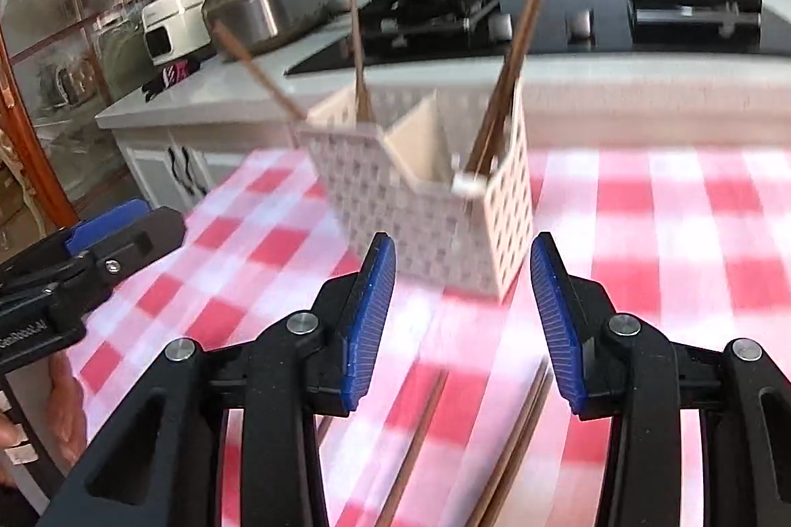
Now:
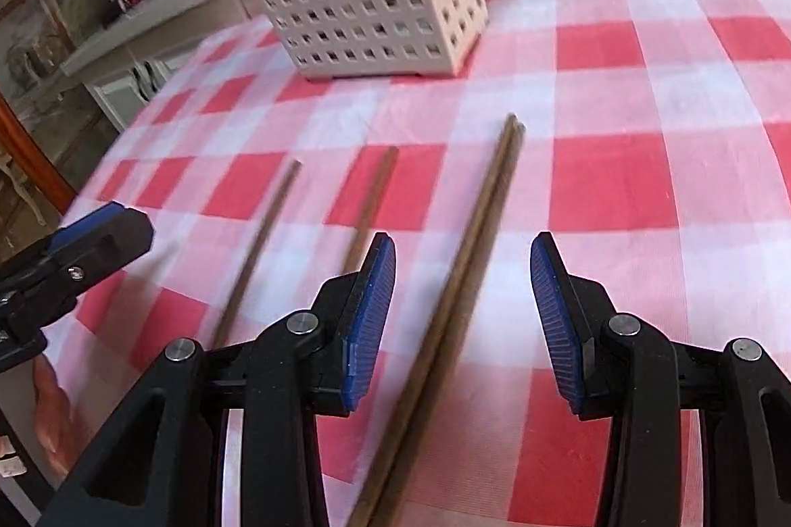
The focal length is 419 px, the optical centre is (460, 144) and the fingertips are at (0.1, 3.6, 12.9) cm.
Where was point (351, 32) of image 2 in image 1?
[413, 245]
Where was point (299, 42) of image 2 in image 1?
[360, 233]
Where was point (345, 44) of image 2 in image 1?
[405, 251]
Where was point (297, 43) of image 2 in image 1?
[358, 233]
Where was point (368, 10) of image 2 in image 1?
[433, 236]
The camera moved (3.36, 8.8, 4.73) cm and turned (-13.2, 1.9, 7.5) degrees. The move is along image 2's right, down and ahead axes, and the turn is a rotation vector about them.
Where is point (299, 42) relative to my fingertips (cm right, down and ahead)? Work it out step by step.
Match in image 1: (360, 233)
Lens distortion: too large to triangulate
Estimated depth ≈ 29.4 cm
Right of the camera ≈ -12.3 cm
Down from the camera ≈ -7.7 cm
Offset = (right, down, depth) - fingertips = (-12.3, -7.7, 29.4) - (0.1, 3.6, 12.9) = (-12.4, -11.3, 16.5) cm
Would closing now pinch that exact spot? no
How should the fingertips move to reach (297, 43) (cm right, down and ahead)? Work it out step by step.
Match in image 1: (358, 233)
Lens distortion: too large to triangulate
Estimated depth ≈ 29.4 cm
Right of the camera ≈ -12.4 cm
Down from the camera ≈ -7.6 cm
Offset = (right, down, depth) - fingertips = (-12.4, -7.6, 29.4) - (0.1, 3.6, 12.9) = (-12.5, -11.2, 16.5) cm
Would closing now pinch that exact spot? no
